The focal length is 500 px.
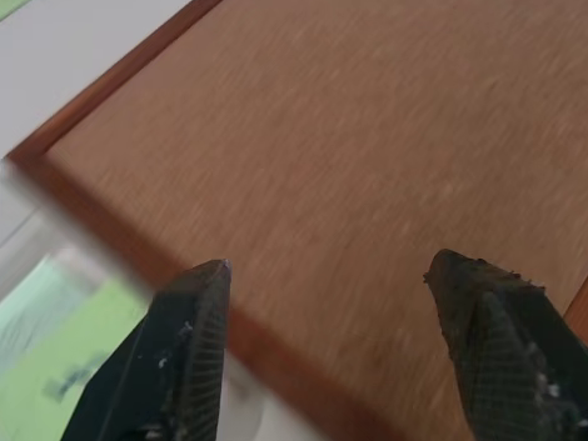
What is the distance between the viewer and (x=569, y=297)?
6.94 inches

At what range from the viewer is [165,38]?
31.3 cm

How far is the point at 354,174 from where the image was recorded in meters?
0.226

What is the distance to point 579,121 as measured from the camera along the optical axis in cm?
21.7

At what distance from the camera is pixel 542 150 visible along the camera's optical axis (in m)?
0.212

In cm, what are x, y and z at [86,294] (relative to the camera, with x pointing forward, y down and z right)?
(22.4, 3.4, -9.5)

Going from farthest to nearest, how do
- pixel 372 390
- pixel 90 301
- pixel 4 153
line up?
1. pixel 4 153
2. pixel 90 301
3. pixel 372 390

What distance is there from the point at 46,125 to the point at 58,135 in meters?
0.015

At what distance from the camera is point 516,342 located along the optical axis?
0.224 ft

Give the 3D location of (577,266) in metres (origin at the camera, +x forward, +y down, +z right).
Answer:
(0.182, 0.017, 0.105)

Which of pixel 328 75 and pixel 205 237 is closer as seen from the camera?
pixel 205 237

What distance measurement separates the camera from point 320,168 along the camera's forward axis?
0.761ft

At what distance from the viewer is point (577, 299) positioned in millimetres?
175

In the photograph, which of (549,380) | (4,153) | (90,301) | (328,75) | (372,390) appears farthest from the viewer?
(4,153)

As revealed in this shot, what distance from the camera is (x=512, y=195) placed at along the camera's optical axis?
202mm

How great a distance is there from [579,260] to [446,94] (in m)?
0.102

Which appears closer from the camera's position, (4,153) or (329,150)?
(329,150)

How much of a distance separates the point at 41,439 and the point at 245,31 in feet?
0.789

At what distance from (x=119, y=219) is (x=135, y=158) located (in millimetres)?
38

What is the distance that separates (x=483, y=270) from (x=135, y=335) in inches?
2.39

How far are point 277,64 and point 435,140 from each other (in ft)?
0.343

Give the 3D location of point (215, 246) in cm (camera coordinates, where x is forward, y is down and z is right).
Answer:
(22.1, 1.2, -3.5)

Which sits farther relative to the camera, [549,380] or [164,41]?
[164,41]
